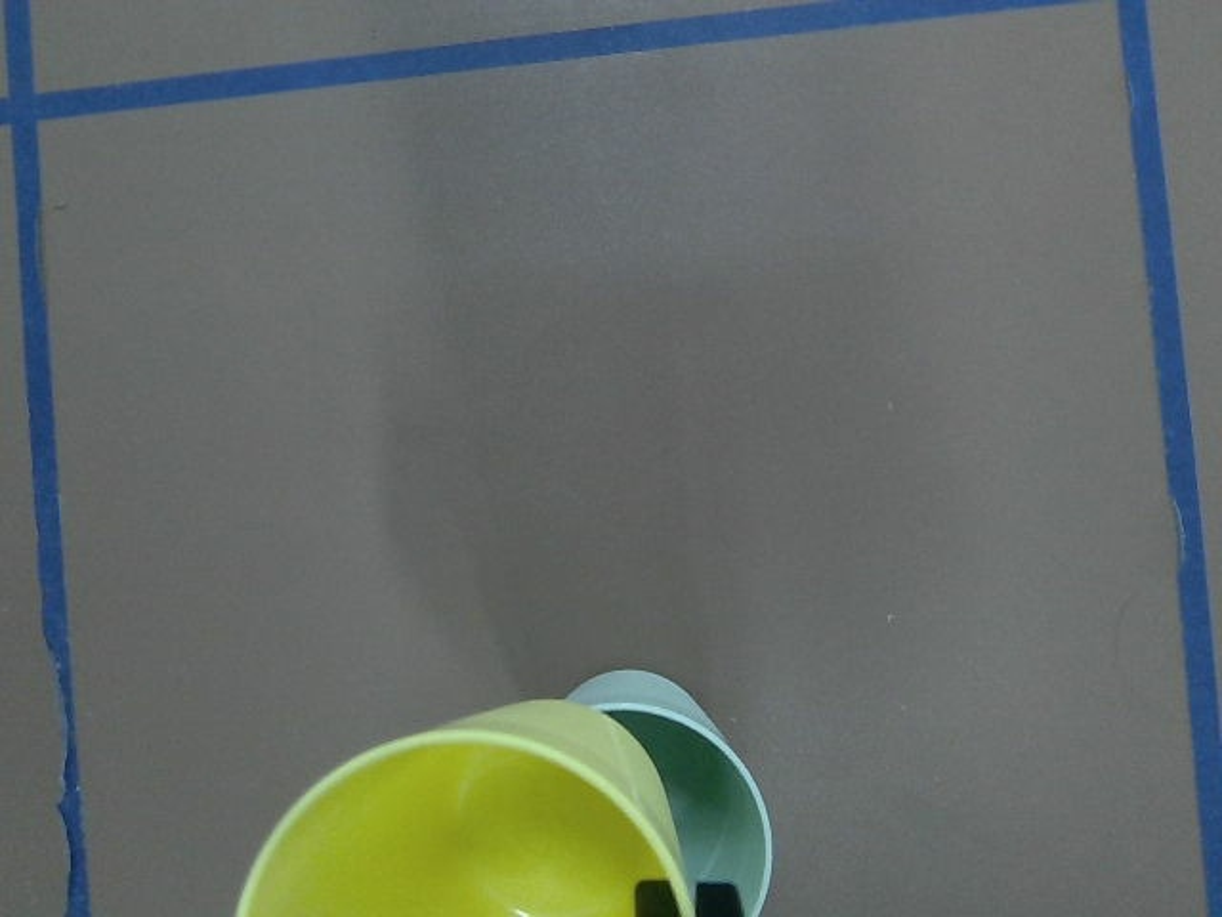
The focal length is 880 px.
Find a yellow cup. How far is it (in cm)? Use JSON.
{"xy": [520, 810], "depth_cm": 20.8}
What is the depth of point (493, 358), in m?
0.318
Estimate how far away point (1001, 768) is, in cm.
30.7
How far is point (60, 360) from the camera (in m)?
0.325
